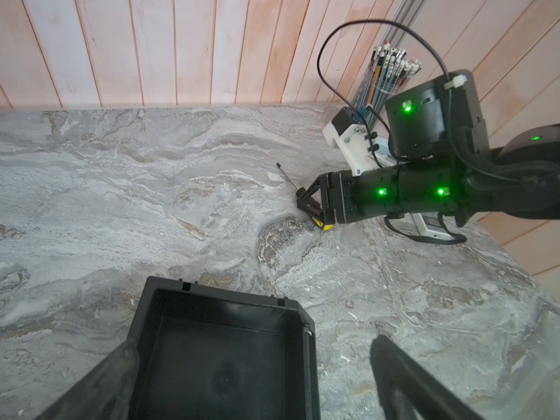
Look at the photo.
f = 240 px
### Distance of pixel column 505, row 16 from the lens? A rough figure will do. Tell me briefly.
Estimated at 528 mm.

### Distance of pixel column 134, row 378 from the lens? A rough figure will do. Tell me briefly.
Estimated at 83 mm.

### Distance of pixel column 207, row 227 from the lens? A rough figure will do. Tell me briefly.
Estimated at 334 mm.

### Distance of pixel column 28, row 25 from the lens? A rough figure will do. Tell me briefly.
Estimated at 317 mm.

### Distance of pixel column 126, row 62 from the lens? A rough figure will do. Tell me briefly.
Estimated at 414 mm.

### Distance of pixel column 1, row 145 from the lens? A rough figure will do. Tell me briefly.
Estimated at 300 mm.

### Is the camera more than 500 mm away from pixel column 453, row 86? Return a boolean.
false

